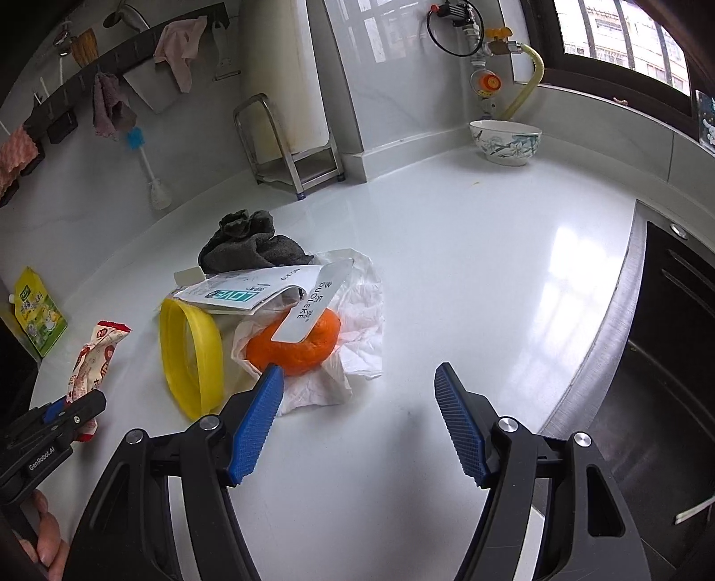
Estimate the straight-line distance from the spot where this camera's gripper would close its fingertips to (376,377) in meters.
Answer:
0.018

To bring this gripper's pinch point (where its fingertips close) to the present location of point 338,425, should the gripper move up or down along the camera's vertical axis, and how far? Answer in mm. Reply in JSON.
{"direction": "down", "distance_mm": 25}

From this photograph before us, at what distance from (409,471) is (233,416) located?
7.9 centimetres

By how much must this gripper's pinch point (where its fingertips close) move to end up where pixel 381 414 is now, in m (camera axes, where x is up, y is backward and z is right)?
(-0.018, 0.000, 0.010)

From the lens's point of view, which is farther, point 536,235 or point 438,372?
point 536,235

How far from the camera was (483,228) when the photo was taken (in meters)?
0.225

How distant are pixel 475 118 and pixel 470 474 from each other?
1.874 feet

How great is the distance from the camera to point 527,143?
280mm

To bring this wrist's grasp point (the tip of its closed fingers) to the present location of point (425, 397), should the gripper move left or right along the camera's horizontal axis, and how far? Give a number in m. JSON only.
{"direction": "right", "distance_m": 0.032}

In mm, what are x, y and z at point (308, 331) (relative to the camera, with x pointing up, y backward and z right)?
(-11, -111, -21)

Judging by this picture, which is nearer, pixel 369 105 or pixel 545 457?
pixel 545 457

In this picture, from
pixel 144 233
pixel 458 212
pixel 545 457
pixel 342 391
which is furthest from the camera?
pixel 144 233

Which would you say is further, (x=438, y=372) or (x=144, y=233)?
(x=144, y=233)

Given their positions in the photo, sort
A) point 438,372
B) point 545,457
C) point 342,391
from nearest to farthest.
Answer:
point 545,457
point 438,372
point 342,391

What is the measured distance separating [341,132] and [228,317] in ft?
1.035

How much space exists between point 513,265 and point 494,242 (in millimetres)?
33

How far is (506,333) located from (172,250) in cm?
46.2

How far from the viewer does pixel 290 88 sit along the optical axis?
0.233 m

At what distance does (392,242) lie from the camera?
234 mm

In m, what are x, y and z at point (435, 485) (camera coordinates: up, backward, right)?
(-0.079, -0.098, 0.033)

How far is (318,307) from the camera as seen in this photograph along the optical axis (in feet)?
0.395

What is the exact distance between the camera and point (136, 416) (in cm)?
15.0

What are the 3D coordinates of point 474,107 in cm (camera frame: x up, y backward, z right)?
(37.3, -38.9, 21.9)

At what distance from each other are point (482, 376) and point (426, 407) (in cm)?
3.4

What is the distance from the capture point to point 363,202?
30.8 cm

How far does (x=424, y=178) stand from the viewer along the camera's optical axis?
33.0 cm

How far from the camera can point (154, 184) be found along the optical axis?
1.217 ft
